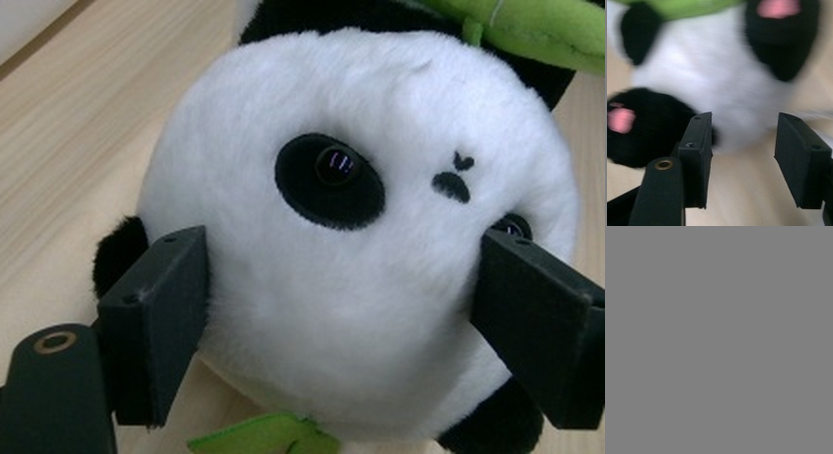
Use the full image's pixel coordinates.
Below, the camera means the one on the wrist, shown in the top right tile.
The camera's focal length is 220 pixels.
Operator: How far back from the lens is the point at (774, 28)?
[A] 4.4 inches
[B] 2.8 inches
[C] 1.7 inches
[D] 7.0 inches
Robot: A
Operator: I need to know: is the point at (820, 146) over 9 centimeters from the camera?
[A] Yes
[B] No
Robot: B
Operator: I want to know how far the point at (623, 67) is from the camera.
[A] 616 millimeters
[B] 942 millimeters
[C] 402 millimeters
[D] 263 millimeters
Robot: D
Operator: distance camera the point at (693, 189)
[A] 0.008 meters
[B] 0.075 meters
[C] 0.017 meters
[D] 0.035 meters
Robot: B
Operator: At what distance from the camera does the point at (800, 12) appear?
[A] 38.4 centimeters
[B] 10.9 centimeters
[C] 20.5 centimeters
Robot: B
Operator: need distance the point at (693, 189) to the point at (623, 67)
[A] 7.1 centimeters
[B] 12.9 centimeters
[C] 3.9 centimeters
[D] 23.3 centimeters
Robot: D
